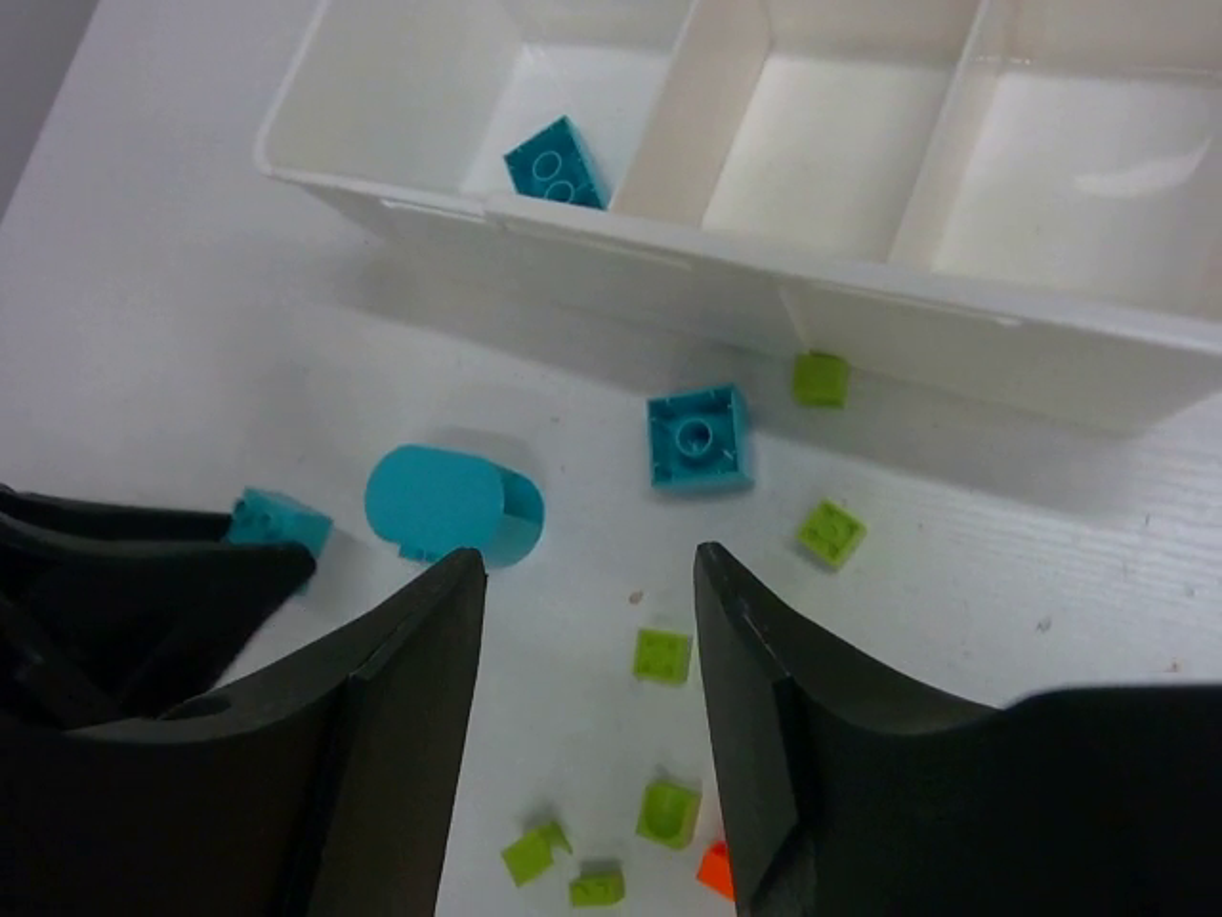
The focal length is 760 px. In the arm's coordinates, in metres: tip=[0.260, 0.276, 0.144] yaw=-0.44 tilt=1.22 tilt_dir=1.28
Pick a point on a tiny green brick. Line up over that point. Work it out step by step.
Tiny green brick: pixel (587, 887)
Spot straight below the gripper: (742, 623)
Offset right in the picture: about -0.057 m
Offset up in the picture: about -0.083 m
Picture right, in the arm's axes = (cos(yaw), sin(yaw)) = (cos(-0.44), sin(-0.44)) = (0.905, -0.426)
Picture up, in the arm's axes = (-sin(yaw), cos(yaw)) = (0.426, 0.905)
Move = offset right * picture right + offset up * picture up = -0.057 * (0.905, -0.426) + (-0.083) * (0.426, 0.905) = (-0.087, -0.051) m
Target = tip + move = (0.260, 0.276) + (-0.087, -0.051) = (0.173, 0.225) m
Length of the move = sqrt((-0.087)^2 + (-0.051)^2) = 0.101 m
Lined up already (within 0.02 m)? 0.101 >= 0.02, so no
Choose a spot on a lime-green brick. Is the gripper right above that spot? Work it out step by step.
Lime-green brick: pixel (821, 373)
Spot straight below the gripper: (742, 623)
Offset right in the picture: about 0.037 m
Offset up in the picture: about 0.077 m
Picture right, in the arm's axes = (cos(yaw), sin(yaw)) = (cos(-0.44), sin(-0.44)) = (0.905, -0.426)
Picture up, in the arm's axes = (-sin(yaw), cos(yaw)) = (0.426, 0.905)
Move = offset right * picture right + offset up * picture up = 0.037 * (0.905, -0.426) + 0.077 * (0.426, 0.905) = (0.066, 0.054) m
Target = tip + move = (0.260, 0.276) + (0.066, 0.054) = (0.326, 0.330) m
Length of the move = sqrt(0.066^2 + 0.054^2) = 0.085 m
Lined up (within 0.02 m)? 0.085 >= 0.02, so no
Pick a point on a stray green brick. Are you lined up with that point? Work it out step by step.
Stray green brick: pixel (829, 533)
Spot straight below the gripper: (742, 623)
Offset right in the picture: about 0.032 m
Offset up in the picture: about 0.025 m
Picture right, in the arm's axes = (cos(yaw), sin(yaw)) = (cos(-0.44), sin(-0.44)) = (0.905, -0.426)
Picture up, in the arm's axes = (-sin(yaw), cos(yaw)) = (0.426, 0.905)
Move = offset right * picture right + offset up * picture up = 0.032 * (0.905, -0.426) + 0.025 * (0.426, 0.905) = (0.040, 0.009) m
Target = tip + move = (0.260, 0.276) + (0.040, 0.009) = (0.300, 0.285) m
Length of the move = sqrt(0.040^2 + 0.009^2) = 0.041 m
Lined up (within 0.02 m)? 0.041 >= 0.02, so no
